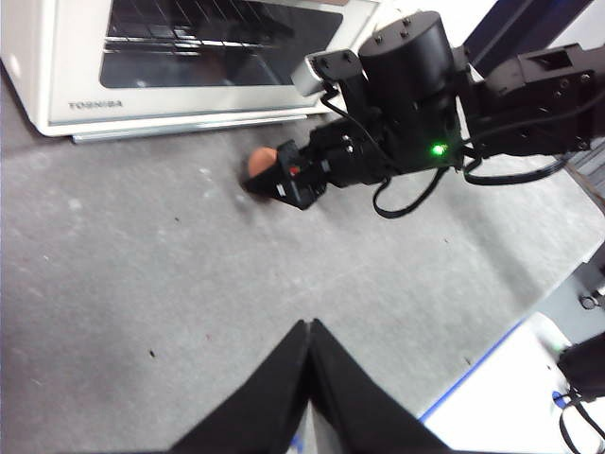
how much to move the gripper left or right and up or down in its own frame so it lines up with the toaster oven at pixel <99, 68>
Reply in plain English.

The in-plane displacement from the gripper axis to the toaster oven at pixel <99, 68> amounts to 6.2 inches to the left and 2.7 inches up.

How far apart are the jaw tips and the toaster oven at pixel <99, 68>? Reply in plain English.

The toaster oven at pixel <99, 68> lies roughly 11.5 inches from the fingertips.

